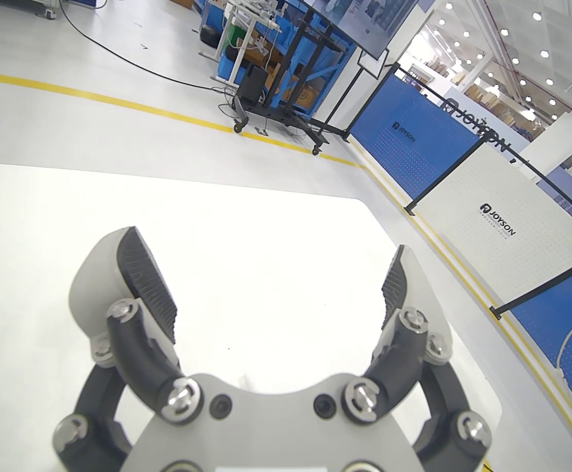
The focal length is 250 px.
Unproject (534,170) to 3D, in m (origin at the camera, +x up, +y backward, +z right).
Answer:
(0.576, -2.070, 2.181)

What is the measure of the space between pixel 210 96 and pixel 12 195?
8.294 ft

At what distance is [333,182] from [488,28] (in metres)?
5.47

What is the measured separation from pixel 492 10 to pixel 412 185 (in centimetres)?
461.5

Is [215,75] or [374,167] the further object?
[374,167]

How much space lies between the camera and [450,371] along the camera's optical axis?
0.08m

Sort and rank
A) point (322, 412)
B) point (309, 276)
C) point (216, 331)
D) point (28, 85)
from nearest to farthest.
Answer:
point (322, 412) < point (216, 331) < point (309, 276) < point (28, 85)

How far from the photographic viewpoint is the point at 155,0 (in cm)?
368.1

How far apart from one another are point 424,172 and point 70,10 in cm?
400.3

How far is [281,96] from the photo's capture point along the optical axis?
269.3 cm

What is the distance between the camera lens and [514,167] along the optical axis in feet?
7.17

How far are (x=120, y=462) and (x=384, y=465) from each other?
2.53 inches

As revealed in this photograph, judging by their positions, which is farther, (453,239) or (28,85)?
(453,239)

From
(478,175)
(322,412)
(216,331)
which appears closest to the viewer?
(322,412)

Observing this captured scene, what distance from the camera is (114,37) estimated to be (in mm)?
2148

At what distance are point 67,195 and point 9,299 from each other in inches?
5.30

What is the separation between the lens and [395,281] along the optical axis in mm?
107

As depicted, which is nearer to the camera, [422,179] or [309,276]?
[309,276]

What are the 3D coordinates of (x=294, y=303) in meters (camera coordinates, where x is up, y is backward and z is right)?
(-0.100, -0.369, 0.013)

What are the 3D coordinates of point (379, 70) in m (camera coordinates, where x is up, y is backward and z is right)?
(1.735, -2.548, 0.982)

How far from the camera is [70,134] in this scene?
3.922ft

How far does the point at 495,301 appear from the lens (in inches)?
95.36

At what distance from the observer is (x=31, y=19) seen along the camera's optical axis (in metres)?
1.65
